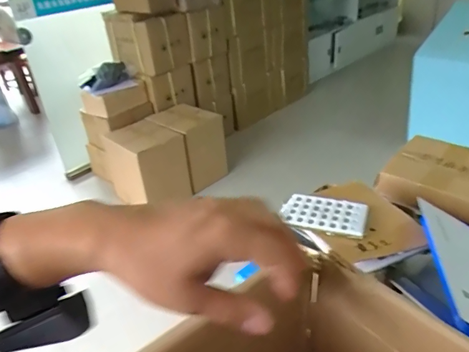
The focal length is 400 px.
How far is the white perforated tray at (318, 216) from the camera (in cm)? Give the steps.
Opposite edges: (281, 207), (366, 222)
Real size ≈ 16.6 cm
Size in pixels = sqrt((366 - 281)^2 + (222 - 207)^2) = 86 px
Depth = focal length * real size / size in pixels = 400 * 16.6 / 86 = 77.2 cm
